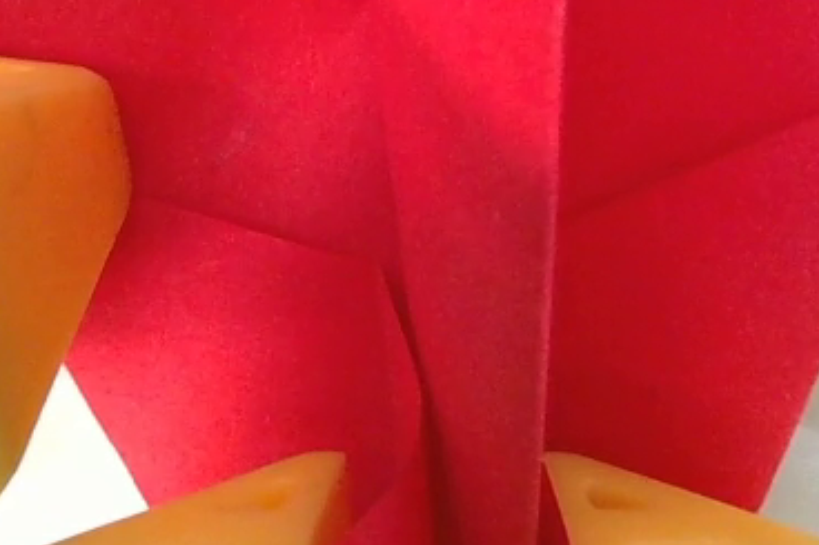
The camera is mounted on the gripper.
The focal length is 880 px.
In the camera on the hand, the creased red sheet @ (437, 196) is how much up or down from the gripper center line? Tell me briefly.
Around 1.2 inches up, I think.
How far to go forward till I'm level with the creased red sheet @ (437, 196)? Tell me briefly.
Around 0.4 inches forward.
